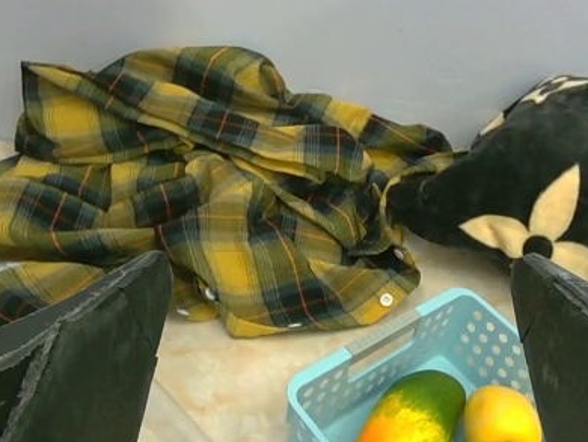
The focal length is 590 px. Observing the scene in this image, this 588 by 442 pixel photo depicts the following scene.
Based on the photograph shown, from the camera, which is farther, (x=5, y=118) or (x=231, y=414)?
(x=5, y=118)

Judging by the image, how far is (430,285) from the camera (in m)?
0.65

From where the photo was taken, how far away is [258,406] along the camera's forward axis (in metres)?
0.50

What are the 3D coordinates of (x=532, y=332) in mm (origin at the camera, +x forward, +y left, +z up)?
(132, -55, -26)

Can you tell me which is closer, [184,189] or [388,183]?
[184,189]

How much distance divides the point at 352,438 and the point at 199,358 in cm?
14.8

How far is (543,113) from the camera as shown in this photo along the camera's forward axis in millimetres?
627

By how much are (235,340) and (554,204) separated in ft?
1.13

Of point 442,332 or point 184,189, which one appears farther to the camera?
point 184,189

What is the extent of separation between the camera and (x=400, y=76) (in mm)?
766

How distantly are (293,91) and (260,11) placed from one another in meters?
0.12

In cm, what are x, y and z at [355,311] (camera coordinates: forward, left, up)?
(59.1, -6.2, -9.0)

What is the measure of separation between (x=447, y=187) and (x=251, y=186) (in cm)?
20.7

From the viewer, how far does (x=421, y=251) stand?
688mm

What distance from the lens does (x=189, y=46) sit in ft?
2.34

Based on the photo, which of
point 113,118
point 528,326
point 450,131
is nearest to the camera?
point 528,326

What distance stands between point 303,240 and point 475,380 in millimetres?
221

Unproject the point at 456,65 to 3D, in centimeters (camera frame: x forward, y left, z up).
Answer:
(76.2, -21.6, 20.7)

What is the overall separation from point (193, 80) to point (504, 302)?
439 millimetres

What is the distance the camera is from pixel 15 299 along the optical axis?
1.679 feet

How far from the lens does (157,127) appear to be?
660 millimetres

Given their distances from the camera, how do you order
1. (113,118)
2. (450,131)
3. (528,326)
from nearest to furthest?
(528,326)
(113,118)
(450,131)

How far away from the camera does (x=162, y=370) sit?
0.52 meters
